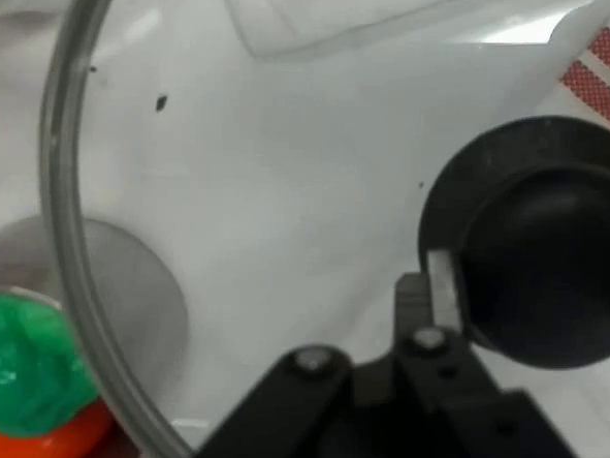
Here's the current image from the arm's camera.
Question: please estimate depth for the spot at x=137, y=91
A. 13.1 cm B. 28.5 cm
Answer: B.

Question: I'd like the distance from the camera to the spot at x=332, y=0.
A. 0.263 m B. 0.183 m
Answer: A.

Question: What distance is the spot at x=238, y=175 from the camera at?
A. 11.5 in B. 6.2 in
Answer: A.

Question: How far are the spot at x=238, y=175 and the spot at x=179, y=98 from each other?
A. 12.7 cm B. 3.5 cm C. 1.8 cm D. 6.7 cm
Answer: B.

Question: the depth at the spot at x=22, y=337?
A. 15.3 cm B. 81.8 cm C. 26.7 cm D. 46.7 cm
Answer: C.

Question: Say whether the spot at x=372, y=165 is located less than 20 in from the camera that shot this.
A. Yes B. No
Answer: A.

